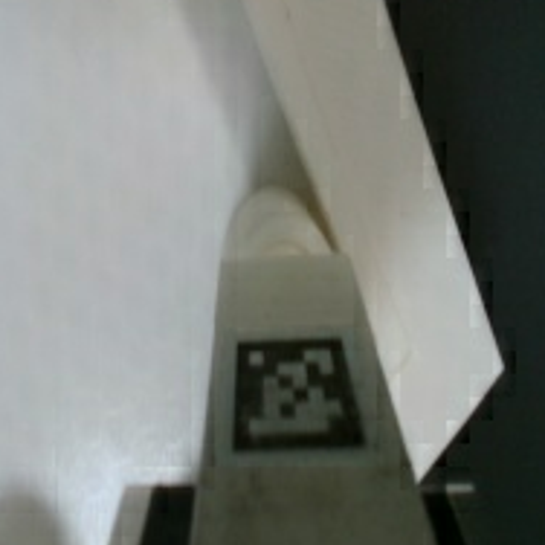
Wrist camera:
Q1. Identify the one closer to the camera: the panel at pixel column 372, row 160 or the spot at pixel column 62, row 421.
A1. the panel at pixel column 372, row 160

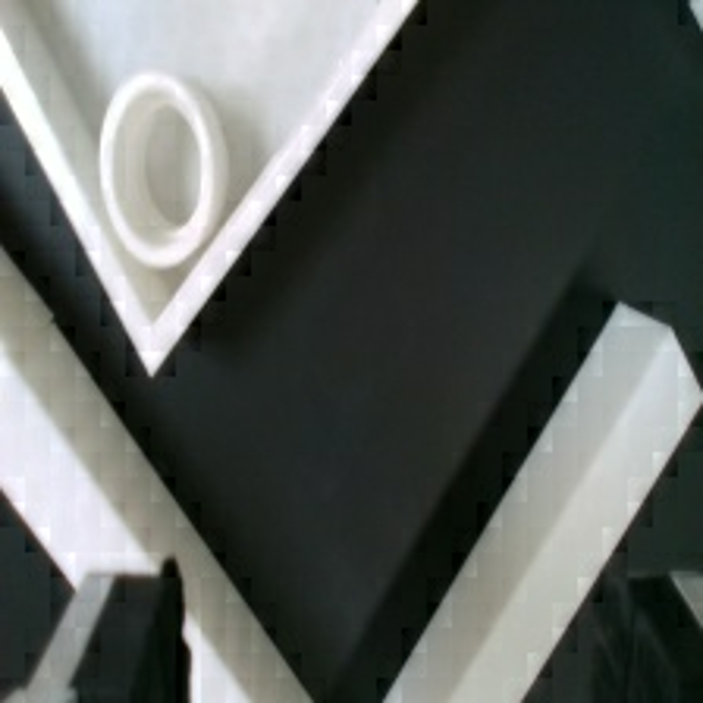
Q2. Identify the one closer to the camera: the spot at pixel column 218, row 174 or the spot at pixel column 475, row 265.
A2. the spot at pixel column 218, row 174

